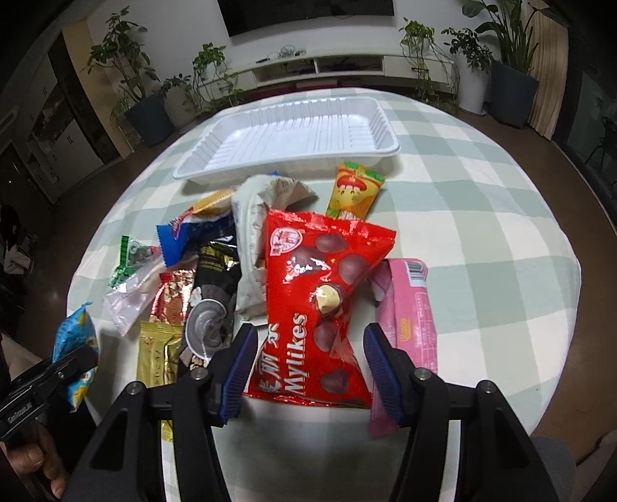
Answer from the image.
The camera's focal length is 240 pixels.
1. Is it the red bag located at (320, 305) or the white tray located at (293, 135) that's farther from the camera? Format: JSON
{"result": "white tray"}
2. Quick one: depth of the surface at (361, 345) in cm? Roughly is fine. Format: JSON
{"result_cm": 14}
3. I need to know which is nearer the camera, the surface at (364, 368) or the surface at (152, 282). Format: JSON
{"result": "surface at (364, 368)"}
4. Give the 3D distance separating the surface at (364, 368) and the surface at (152, 282). In cm, please. Roughly is fine. Format: JSON
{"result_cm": 19}
